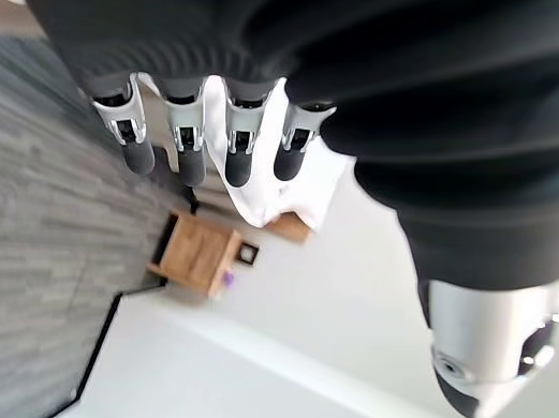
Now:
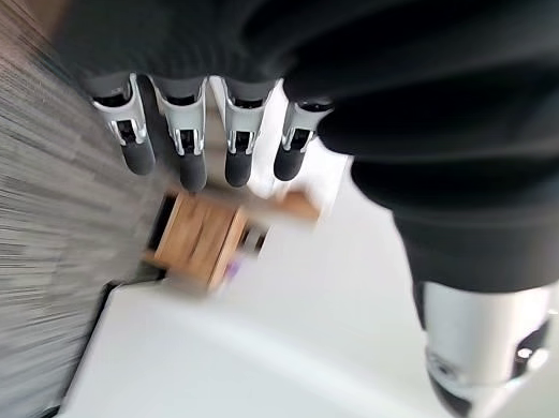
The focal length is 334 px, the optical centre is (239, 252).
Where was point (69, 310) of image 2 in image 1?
[86, 317]
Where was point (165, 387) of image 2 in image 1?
[167, 384]
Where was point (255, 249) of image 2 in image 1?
[250, 263]
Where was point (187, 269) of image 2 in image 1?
[187, 280]
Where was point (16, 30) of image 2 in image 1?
[58, 108]
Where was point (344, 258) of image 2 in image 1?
[329, 272]
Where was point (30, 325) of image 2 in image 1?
[55, 332]
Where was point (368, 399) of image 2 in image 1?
[340, 399]
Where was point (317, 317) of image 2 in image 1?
[303, 324]
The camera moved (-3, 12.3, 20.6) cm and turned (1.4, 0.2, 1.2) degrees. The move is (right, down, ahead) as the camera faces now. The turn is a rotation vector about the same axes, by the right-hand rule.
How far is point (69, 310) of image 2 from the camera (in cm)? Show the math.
In image 1: (86, 317)
Lens distortion: small
With the camera's turn undone = (86, 317) rotated by (-1.4, -0.2, -1.2) degrees = (85, 329)
Shift in y = 329 - 310 = 19 px
Pixels from centre = 329 - 252 = 77 px
Depth = (focal length * move down - pixels from centre * move ahead) / shift = (334 * 12.3 - 77 * 20.6) / 19 = (4108.2 - 1586.2) / 19 = 2522 / 19 = 132.7 cm
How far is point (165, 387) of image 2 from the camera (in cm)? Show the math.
In image 1: (167, 384)
Lens distortion: small
With the camera's turn undone = (167, 384) rotated by (-1.4, -0.2, -1.2) degrees = (168, 395)
Shift in y = 395 - 387 = 8 px, too small to triangulate
Depth by eye ~ 140.1 cm
